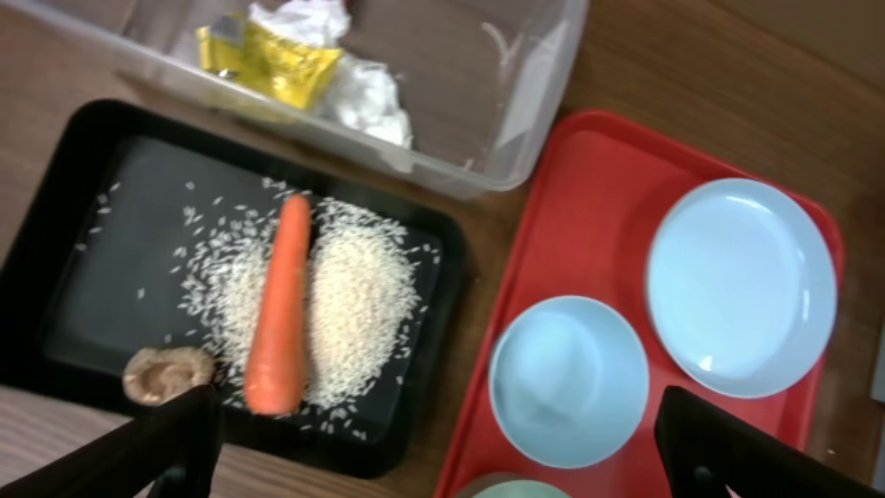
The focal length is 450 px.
Question: Determine the left-right offset of the black tray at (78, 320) from the fingertips. Report lengths in cm. Roughly is fine.
Answer: 25 cm left

Question: How far ahead of your fingertips is the carrot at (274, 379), counting only the way the gripper faces? Report lengths in cm. Roughly is fine.
Answer: 15 cm

Question: hmm, the carrot... left of my hand or right?
Answer: left

Question: Distance from the jaw tips to the black tray along the approach axis? Report lengths in cm. Roughly is fine.
Answer: 18 cm

